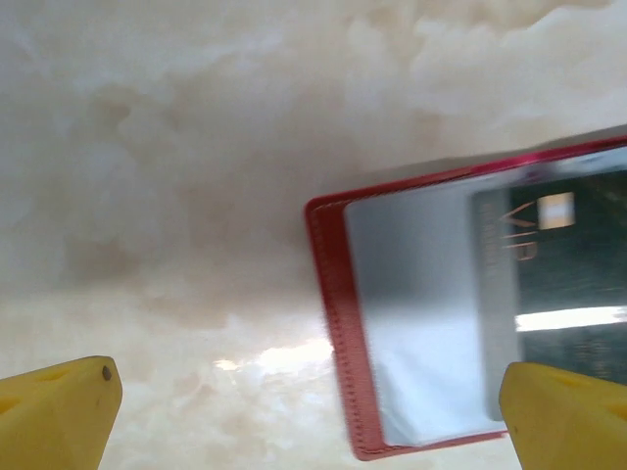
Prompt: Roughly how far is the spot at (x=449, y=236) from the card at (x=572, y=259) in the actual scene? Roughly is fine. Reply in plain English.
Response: ~0.04 m

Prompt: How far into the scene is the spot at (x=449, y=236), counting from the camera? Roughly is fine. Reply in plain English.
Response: I'd estimate 0.14 m.

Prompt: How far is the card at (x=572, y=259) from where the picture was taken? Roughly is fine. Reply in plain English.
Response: Looks like 0.13 m.

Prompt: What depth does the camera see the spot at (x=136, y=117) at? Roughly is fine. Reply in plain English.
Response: 0.13 m, roughly.

